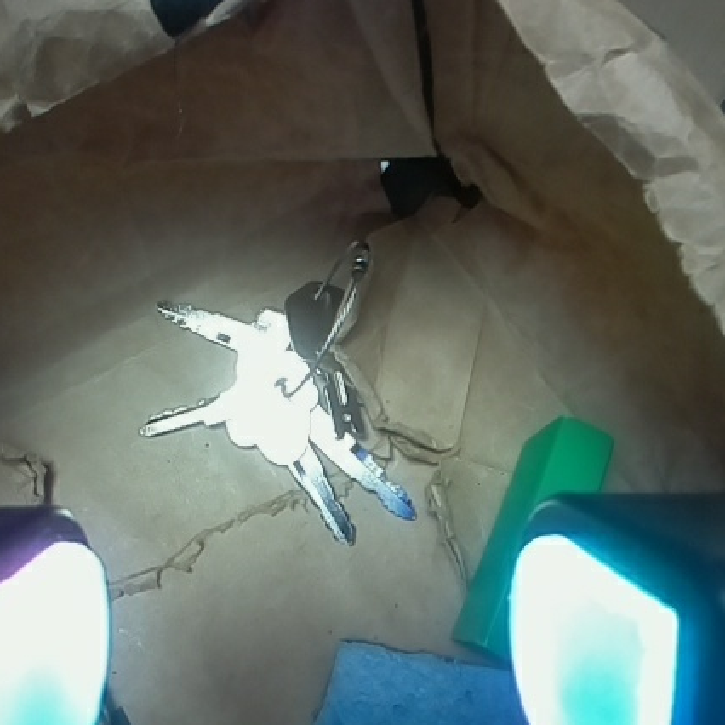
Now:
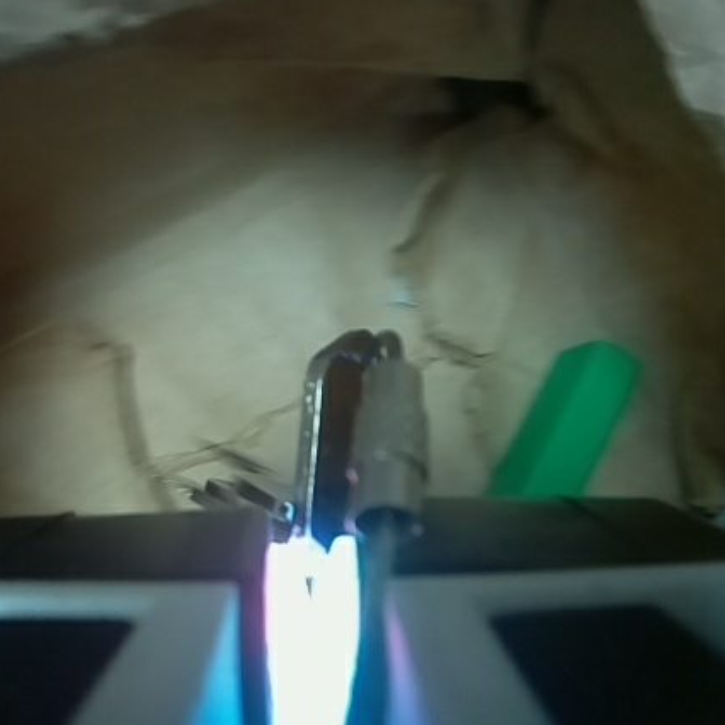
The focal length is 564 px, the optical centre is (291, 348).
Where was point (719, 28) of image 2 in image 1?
[589, 30]
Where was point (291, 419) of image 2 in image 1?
[232, 537]
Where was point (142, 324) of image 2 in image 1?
[73, 435]
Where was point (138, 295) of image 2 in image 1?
[71, 405]
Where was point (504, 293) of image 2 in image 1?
[459, 384]
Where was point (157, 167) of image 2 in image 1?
[92, 274]
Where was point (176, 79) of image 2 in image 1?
[103, 184]
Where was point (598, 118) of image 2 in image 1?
[520, 189]
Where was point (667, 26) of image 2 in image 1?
[536, 39]
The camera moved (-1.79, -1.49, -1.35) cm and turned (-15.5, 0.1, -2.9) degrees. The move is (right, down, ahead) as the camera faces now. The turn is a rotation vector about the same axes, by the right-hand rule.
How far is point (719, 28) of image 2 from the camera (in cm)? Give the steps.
Same point in image 1: (589, 30)
Lens distortion: too large to triangulate
Depth by eye ≈ 7.6 cm
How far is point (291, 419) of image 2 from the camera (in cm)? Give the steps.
Same point in image 1: (232, 537)
Lens distortion: small
Without the rotation = (232, 537) rotated by (15.5, -0.1, 2.9) degrees = (229, 375)
Disparity in x = 229 - 291 = -62 px
Pixels from centre = 229 - 291 = -62 px
Depth = (focal length * move right - pixels from centre * move ahead) / disparity = (564 * (-1.79) - (-62) * (-1.35)) / (-62) = (-1009.56 - 83.7) / (-62) = -1093.26 / (-62) = 17.6 cm
